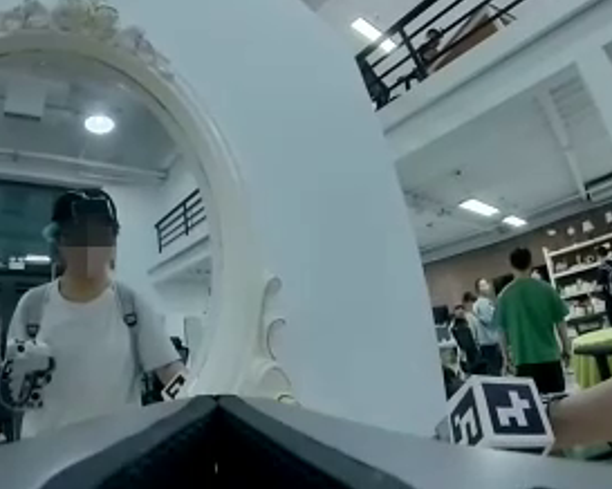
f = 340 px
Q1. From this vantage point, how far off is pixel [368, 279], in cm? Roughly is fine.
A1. 79 cm

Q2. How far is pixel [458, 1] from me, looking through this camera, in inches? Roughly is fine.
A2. 104 in

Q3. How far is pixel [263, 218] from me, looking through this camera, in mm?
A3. 559 mm

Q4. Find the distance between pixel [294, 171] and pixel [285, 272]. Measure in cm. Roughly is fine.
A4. 22 cm

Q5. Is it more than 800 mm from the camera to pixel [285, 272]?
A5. no

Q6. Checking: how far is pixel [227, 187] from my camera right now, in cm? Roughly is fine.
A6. 50 cm

